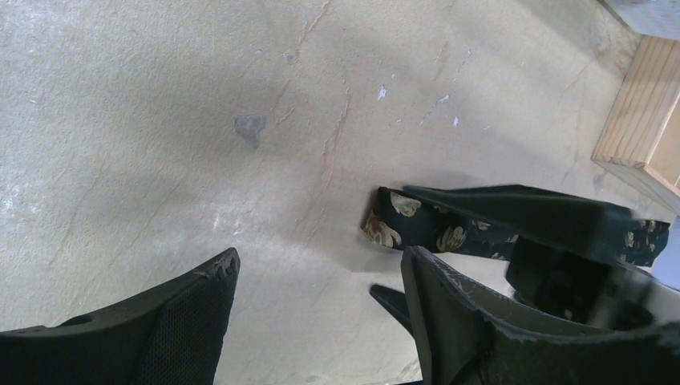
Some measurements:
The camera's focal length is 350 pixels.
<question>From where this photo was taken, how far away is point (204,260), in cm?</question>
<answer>The camera is 18.5 centimetres from point (204,260).</answer>
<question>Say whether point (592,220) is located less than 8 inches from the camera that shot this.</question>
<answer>Yes.</answer>
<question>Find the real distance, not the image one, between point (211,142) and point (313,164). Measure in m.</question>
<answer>Approximately 0.058 metres.</answer>
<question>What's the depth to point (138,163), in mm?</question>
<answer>About 155 millimetres.</answer>
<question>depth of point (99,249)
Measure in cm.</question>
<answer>It's about 15.7 centimetres away.</answer>
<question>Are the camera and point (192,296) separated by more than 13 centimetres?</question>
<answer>No.</answer>
